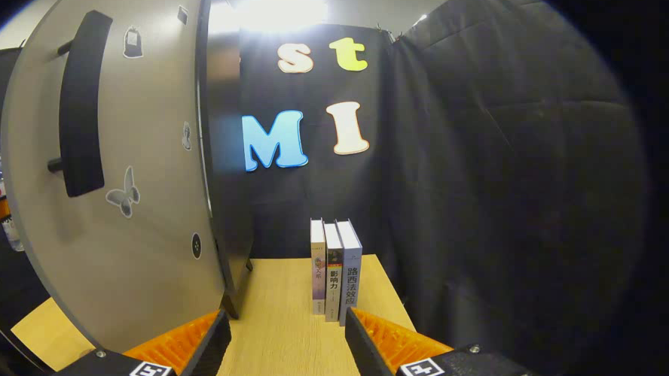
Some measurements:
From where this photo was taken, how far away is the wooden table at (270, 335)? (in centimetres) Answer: Maybe 40.3 centimetres.
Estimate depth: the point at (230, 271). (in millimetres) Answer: Close to 412 millimetres.
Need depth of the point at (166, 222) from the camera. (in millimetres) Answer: Its depth is about 223 millimetres.
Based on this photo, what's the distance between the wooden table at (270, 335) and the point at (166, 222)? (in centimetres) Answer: I'd say 36.5 centimetres.
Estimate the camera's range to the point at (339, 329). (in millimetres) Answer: About 434 millimetres.
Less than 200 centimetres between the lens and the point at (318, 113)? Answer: Yes
